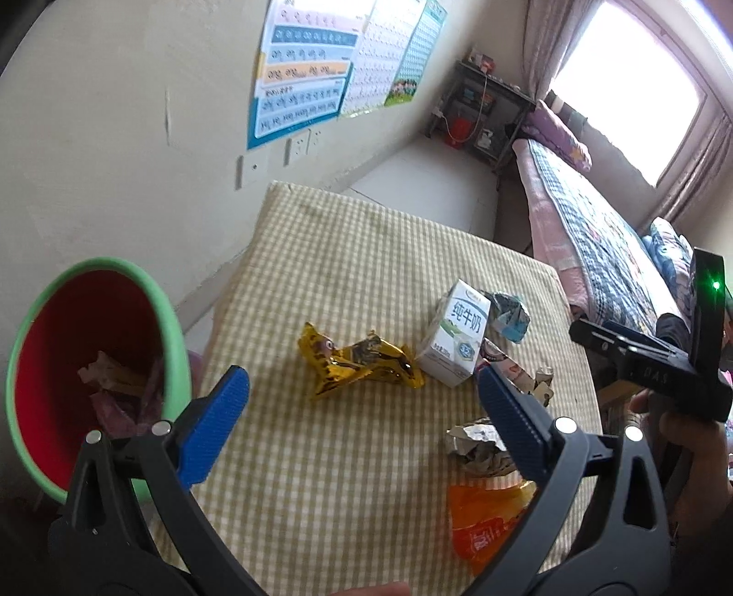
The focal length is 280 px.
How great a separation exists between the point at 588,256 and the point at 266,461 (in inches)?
28.39

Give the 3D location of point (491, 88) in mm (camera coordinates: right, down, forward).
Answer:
(1078, -1692, 1766)

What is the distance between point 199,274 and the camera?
0.615 metres

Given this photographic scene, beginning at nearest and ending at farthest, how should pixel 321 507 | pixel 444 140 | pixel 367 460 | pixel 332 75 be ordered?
pixel 321 507, pixel 367 460, pixel 332 75, pixel 444 140

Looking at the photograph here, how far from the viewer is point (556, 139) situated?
150.7cm

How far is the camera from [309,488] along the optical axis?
0.180 meters

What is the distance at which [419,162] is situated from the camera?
5.458 feet

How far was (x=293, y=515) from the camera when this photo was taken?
16.1 centimetres

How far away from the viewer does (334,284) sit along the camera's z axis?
30.8 centimetres

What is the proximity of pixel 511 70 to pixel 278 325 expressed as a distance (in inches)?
107.77

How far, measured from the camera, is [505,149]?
1.902 meters

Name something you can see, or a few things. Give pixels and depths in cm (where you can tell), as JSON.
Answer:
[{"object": "worktop", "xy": [367, 257], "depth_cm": 34.9}, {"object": "milk carton", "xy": [454, 339], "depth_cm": 26.1}, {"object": "yellow snack wrapper", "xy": [358, 362], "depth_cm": 22.7}, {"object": "orange wrapper", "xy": [486, 518]}]

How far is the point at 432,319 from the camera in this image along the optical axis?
319mm

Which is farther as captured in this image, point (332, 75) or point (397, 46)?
point (397, 46)

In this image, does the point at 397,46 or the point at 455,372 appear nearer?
the point at 455,372

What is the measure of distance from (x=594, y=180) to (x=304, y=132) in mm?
2538

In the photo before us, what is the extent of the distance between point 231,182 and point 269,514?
0.609 m

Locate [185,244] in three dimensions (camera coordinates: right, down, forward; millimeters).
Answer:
(-385, -93, 515)
